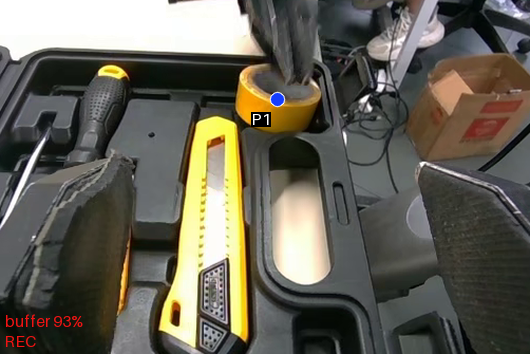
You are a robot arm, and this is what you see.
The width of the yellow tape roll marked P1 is 4.4 cm.
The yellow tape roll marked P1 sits 22.1 cm from the camera.
